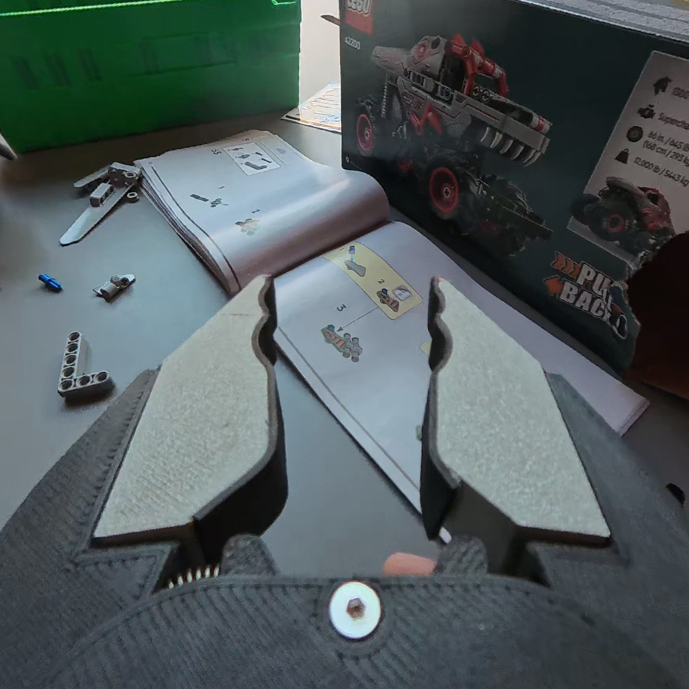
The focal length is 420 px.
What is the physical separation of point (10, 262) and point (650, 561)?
0.355 m

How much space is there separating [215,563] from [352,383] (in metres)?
0.150

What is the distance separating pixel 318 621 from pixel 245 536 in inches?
0.64

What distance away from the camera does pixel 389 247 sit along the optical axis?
0.892 ft

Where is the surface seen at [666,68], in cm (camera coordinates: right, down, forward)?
(11.6, -10.0, 14.3)

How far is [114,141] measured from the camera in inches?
15.25

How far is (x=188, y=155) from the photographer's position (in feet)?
1.159

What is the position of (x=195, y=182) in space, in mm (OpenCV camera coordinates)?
(-118, -131, 329)

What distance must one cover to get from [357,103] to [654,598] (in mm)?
316

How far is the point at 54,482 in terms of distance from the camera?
0.232 ft

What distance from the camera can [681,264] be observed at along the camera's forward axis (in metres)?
0.222

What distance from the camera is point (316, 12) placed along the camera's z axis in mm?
670

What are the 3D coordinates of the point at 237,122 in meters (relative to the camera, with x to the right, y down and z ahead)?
(-0.106, -0.224, 0.411)

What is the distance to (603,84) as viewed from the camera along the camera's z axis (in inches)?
6.33

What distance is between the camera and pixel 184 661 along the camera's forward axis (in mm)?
48

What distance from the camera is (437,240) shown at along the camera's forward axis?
293 millimetres
